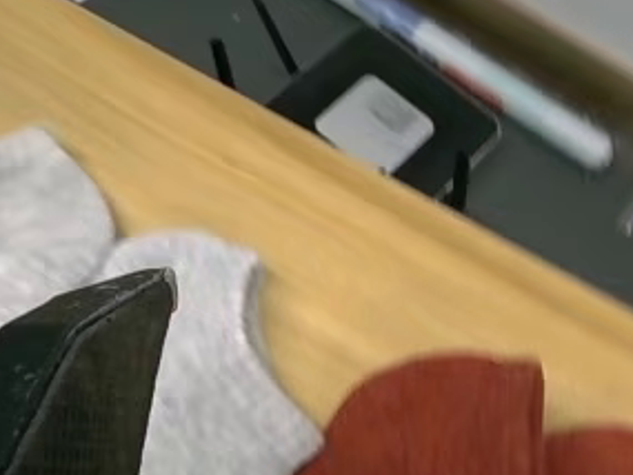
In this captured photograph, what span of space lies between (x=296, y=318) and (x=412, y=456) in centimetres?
6.3

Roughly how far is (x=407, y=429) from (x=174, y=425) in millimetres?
68

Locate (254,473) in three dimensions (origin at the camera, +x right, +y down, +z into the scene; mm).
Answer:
(-17, 67, 252)

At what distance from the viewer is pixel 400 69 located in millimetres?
1062

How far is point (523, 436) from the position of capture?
0.242 meters

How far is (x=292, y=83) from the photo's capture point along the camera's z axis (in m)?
1.048

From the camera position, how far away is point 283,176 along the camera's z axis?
315 mm

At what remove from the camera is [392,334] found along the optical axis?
0.285 metres

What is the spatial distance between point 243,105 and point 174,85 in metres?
0.027

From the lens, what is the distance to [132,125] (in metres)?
0.322

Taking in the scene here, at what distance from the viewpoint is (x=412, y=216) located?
306 mm

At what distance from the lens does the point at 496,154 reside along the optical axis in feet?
3.586

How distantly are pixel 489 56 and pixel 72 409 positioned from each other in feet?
3.600

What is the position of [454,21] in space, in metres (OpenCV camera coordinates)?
(0.188, -0.294, 1.159)

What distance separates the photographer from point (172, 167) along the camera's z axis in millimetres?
315

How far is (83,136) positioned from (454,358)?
156 mm

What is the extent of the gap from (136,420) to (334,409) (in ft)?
0.584

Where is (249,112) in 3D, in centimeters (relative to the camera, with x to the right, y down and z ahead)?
(-2.4, -4.7, 32.6)
